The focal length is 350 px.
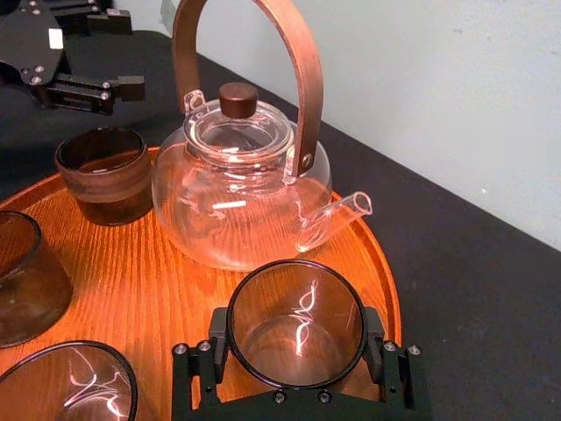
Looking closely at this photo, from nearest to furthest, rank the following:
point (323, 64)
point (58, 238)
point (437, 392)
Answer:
point (437, 392)
point (58, 238)
point (323, 64)

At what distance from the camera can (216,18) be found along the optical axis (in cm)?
56.8

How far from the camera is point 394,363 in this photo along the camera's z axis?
14.9 cm

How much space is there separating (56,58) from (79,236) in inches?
5.44

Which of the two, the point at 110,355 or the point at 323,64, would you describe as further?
the point at 323,64

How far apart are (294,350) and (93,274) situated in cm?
16.8

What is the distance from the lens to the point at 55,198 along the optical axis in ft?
1.057

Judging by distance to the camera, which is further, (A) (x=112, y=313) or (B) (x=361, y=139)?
(B) (x=361, y=139)

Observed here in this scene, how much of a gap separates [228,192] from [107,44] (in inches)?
23.38

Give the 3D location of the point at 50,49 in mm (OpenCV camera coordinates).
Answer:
(-170, -122, 250)

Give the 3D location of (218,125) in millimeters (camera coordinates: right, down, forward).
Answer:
(-46, -64, 246)

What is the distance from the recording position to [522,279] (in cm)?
28.4

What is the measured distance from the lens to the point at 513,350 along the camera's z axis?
237 mm

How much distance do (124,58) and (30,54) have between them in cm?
40.2

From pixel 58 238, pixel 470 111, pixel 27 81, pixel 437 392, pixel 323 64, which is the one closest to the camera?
pixel 437 392

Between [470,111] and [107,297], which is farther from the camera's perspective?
[470,111]

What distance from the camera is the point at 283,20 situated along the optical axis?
0.175m

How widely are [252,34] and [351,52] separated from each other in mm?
191

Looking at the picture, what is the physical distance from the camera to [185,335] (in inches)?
9.07

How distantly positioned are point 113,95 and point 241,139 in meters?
0.106

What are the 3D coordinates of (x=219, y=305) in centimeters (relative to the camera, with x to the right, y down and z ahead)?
(-4.5, 6.5, 24.8)

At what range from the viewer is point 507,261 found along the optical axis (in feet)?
0.974

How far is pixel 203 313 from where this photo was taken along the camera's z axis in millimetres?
243
